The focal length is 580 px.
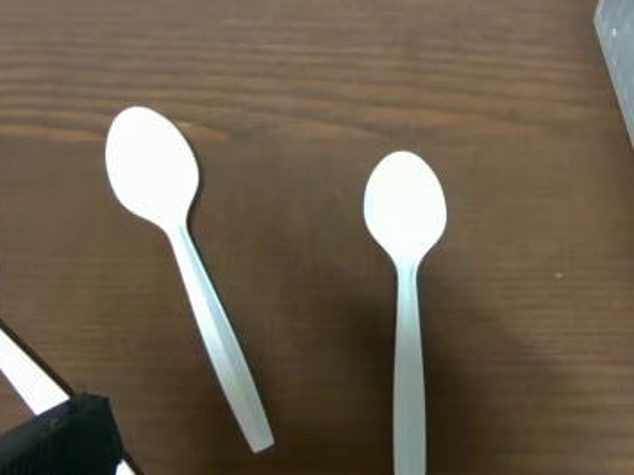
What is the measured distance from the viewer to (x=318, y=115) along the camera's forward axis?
0.300 m

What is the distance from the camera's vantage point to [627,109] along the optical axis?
28.3 centimetres

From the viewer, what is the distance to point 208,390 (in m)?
0.224

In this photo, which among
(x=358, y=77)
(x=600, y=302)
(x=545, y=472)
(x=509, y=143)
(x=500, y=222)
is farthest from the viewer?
(x=358, y=77)

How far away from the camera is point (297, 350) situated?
0.755ft

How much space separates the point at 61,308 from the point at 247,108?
5.12 inches

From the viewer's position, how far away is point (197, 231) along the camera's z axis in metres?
0.264

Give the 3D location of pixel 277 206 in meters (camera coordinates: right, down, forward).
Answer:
(-0.017, -0.014, 0.269)

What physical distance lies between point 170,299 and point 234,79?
0.132 metres

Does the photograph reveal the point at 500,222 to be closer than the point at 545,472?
No

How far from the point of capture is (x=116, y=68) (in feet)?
1.065

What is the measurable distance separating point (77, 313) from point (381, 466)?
0.135 m

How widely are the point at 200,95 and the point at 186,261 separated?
0.104 m

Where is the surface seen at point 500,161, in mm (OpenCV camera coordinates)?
(91, -37, 277)

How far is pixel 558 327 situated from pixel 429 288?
5.5cm

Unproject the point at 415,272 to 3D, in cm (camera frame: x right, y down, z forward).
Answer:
(4.2, 1.5, 24.3)

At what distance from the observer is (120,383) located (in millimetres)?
228

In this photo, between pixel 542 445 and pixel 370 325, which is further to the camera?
pixel 370 325

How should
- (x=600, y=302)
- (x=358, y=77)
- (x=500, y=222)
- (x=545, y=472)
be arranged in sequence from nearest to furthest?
(x=545, y=472)
(x=600, y=302)
(x=500, y=222)
(x=358, y=77)

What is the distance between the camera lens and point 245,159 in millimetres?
285

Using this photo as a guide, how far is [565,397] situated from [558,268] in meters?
0.057

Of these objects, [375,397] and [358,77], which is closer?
[375,397]

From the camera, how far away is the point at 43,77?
32.3 centimetres
